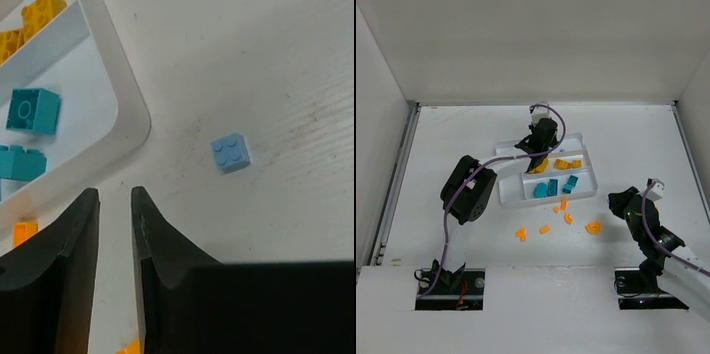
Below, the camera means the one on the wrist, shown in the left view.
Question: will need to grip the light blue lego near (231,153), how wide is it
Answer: 1.8cm.

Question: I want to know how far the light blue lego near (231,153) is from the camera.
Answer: 20.8cm.

